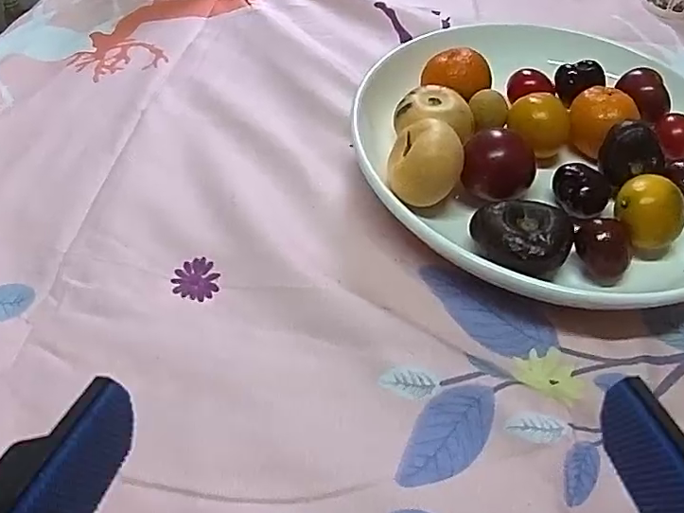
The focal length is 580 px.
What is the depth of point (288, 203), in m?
0.317
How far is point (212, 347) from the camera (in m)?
0.249
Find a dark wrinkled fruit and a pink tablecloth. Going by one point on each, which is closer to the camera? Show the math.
Dark wrinkled fruit: pixel (519, 235), depth ≈ 25.8 cm
Pink tablecloth: pixel (196, 145), depth ≈ 35.4 cm
Comparison: 25.8 < 35.4
Closer to the camera: dark wrinkled fruit
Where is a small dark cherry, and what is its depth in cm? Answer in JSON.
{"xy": [602, 247], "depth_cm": 25.7}
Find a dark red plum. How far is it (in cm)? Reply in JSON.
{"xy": [499, 166], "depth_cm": 28.6}
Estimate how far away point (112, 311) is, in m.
0.261
